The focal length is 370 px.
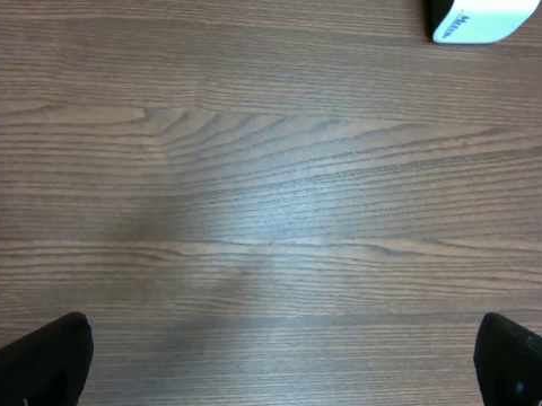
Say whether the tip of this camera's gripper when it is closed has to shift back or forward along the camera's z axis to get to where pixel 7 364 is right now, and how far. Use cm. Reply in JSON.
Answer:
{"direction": "back", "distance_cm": 2.8}

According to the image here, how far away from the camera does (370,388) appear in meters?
0.34

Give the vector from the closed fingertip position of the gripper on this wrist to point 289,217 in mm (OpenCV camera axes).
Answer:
(17, -21, 252)

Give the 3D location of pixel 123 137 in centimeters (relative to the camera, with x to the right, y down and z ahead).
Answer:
(-13.4, -6.0, 33.5)

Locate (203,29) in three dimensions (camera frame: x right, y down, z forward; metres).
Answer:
(-0.065, -0.167, 0.354)

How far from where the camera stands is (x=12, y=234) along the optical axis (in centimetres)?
31.6

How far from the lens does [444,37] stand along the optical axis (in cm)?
37.3

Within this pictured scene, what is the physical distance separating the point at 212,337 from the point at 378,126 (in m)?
0.26

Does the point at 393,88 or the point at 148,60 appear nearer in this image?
the point at 148,60

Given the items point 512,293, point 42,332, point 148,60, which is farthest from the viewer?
point 512,293

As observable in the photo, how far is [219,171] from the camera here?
1.126ft

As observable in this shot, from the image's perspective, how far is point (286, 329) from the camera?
13.29 inches

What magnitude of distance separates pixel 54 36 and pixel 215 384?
1.136ft

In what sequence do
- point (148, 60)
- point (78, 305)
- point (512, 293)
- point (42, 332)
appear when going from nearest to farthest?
point (42, 332), point (78, 305), point (148, 60), point (512, 293)

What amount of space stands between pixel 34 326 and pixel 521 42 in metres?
0.56

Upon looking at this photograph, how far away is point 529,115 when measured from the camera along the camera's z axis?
0.39 m

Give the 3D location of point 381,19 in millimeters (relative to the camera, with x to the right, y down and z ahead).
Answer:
(115, -192, 379)

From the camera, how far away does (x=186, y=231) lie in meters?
0.33

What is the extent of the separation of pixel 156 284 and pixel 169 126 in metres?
0.14

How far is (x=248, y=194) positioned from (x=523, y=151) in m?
0.30

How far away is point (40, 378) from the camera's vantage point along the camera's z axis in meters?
0.07

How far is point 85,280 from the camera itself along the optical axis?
320 mm

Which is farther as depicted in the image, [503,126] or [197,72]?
[503,126]

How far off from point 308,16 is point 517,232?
31.2 cm

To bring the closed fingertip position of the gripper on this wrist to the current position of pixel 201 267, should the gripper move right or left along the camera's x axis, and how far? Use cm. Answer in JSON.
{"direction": "left", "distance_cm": 6.4}

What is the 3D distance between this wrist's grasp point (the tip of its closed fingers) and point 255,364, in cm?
26.2

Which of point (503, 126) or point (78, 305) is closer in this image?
point (78, 305)
